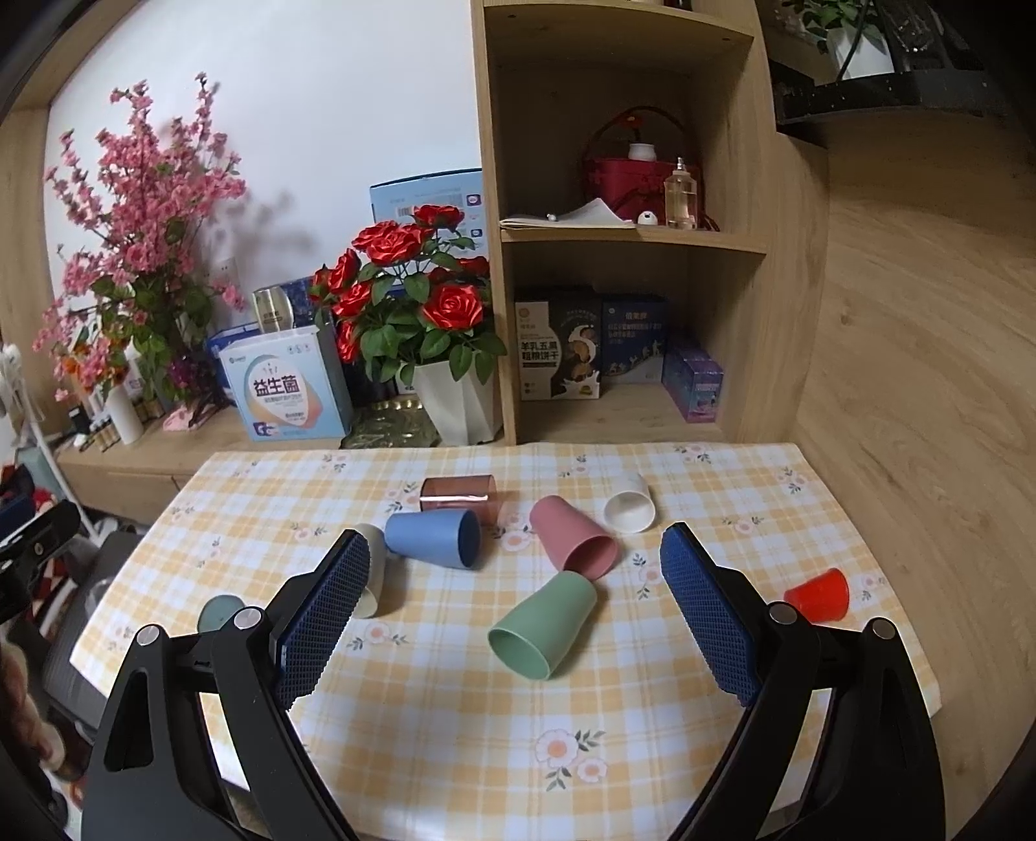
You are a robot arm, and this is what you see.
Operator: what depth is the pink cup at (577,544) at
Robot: 0.407 metres.
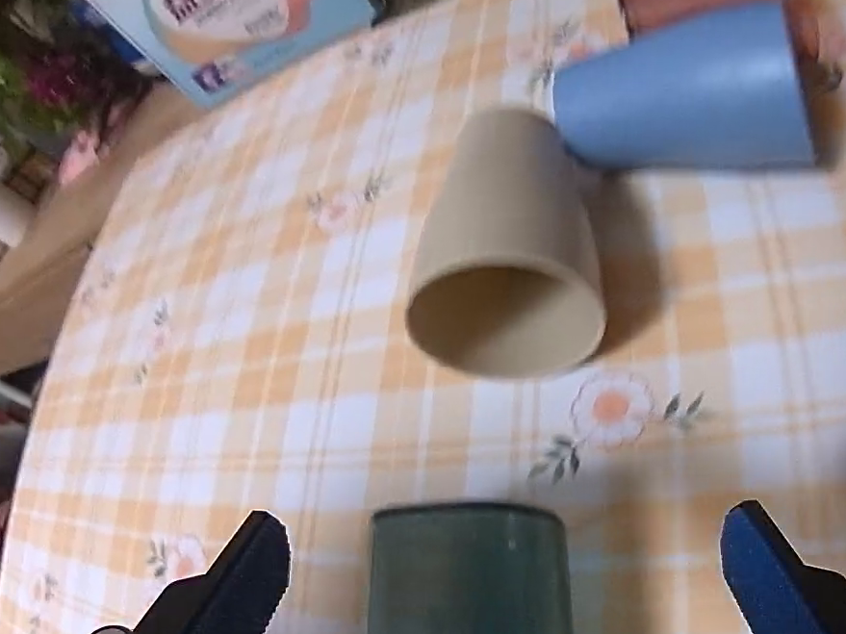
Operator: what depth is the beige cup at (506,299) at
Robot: 0.250 metres.
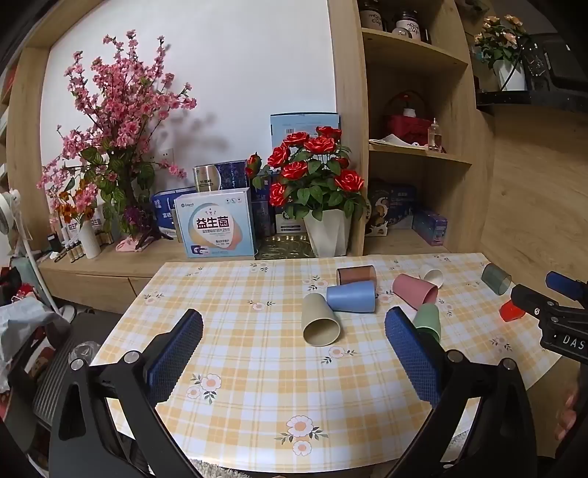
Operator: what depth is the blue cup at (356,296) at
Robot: 0.465 metres.
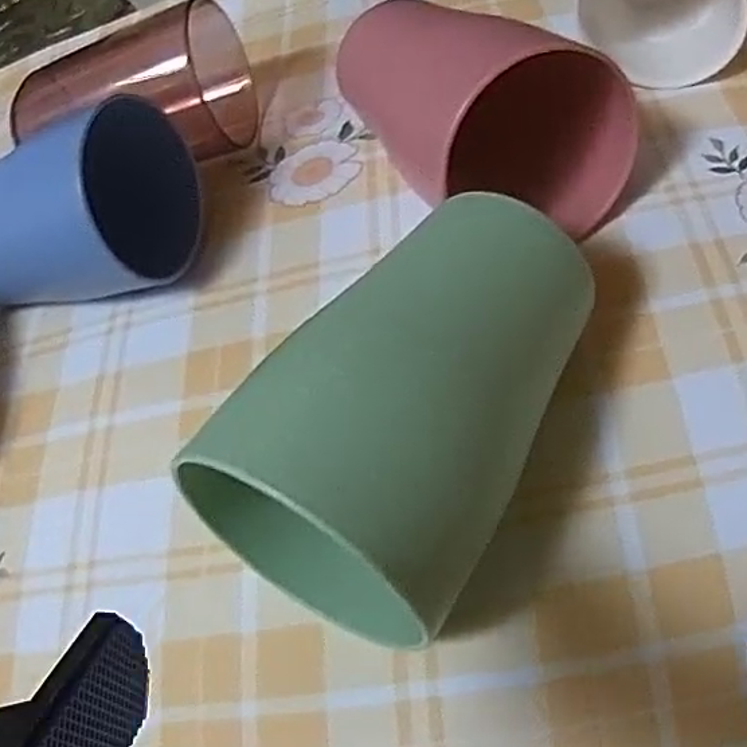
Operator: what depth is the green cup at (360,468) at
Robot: 0.165 metres.
